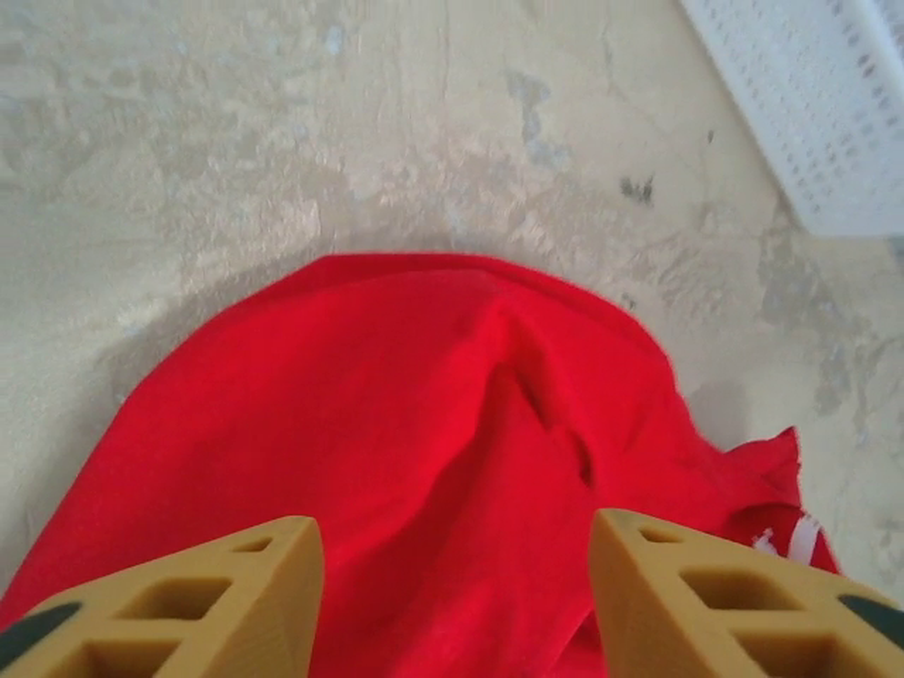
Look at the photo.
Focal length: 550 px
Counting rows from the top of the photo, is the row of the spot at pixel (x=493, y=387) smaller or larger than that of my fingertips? Smaller.
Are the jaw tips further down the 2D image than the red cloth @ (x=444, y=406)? Yes.
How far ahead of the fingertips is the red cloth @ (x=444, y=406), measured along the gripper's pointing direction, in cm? 11.8cm.
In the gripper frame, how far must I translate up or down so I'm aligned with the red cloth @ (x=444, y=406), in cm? 5.1cm down.
